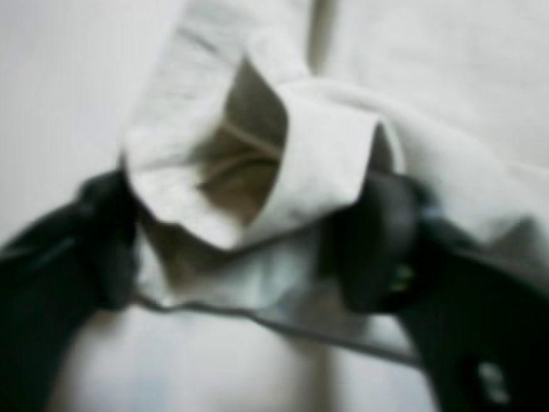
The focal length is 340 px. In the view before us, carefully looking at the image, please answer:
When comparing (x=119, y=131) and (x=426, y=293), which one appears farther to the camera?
(x=119, y=131)

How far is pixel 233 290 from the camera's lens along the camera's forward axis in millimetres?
103

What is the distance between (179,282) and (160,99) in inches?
2.48

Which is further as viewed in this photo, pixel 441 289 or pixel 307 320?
pixel 307 320

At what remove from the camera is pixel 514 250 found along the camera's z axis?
4.65 inches

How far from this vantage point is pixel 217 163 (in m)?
0.107

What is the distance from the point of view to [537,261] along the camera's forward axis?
0.118m

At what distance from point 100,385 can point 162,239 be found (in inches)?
2.59

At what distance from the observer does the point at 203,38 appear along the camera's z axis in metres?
0.118

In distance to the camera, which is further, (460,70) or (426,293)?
(460,70)

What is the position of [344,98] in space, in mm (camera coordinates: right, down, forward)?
(22, -34, 111)

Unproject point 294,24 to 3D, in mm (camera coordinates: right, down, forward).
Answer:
(6, -62, 120)

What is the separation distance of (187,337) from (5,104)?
11.1 cm

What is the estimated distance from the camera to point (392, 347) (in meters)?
0.121

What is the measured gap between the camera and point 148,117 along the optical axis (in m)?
0.117

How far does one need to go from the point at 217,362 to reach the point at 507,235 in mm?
107

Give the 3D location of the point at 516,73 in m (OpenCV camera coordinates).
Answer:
(0.090, -0.050, 0.137)

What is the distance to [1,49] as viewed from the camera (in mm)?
122

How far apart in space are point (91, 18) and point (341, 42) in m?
0.094

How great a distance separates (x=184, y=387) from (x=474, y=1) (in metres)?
0.181

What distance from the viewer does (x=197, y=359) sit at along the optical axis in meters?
0.121
